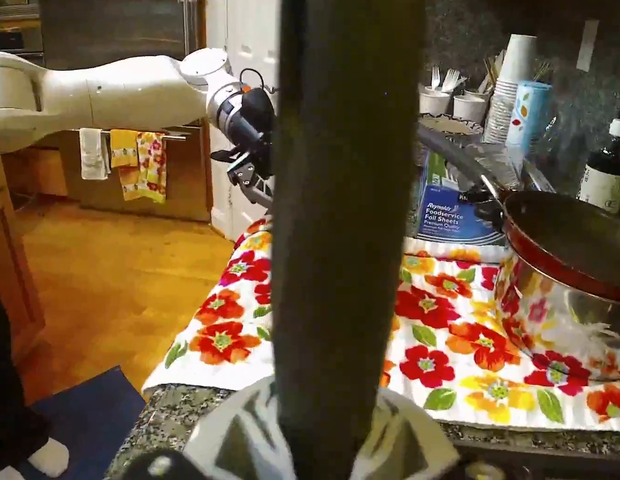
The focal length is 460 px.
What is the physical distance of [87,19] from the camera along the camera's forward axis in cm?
224.5

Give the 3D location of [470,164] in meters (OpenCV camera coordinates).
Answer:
(0.193, -0.092, 0.539)

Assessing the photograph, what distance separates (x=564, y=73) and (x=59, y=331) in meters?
1.97

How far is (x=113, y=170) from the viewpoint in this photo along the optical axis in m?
2.57

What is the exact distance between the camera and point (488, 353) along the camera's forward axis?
17.98 inches

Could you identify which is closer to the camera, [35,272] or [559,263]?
[559,263]

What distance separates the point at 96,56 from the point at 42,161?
793mm

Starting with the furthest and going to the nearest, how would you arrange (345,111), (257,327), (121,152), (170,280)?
1. (121,152)
2. (170,280)
3. (257,327)
4. (345,111)

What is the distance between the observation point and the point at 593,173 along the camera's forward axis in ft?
2.14

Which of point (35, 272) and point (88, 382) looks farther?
point (35, 272)

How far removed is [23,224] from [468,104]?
8.435 ft

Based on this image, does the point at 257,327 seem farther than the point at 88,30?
No

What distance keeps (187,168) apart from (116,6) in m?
0.90

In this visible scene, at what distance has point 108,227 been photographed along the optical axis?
2.62m

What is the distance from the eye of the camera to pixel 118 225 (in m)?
2.64

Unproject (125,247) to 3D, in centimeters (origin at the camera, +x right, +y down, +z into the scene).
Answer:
(-98.9, 3.5, 241.2)

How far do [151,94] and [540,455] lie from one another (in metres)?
0.63

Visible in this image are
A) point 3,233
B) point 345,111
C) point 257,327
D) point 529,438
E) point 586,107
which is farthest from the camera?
point 3,233

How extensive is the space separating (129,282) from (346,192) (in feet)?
7.37

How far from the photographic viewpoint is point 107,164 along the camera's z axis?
253.1 centimetres

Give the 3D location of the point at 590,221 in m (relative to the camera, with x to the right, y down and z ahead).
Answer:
(0.334, -0.023, 0.513)

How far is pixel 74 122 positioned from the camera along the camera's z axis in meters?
0.61

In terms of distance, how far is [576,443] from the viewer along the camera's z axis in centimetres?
35.0
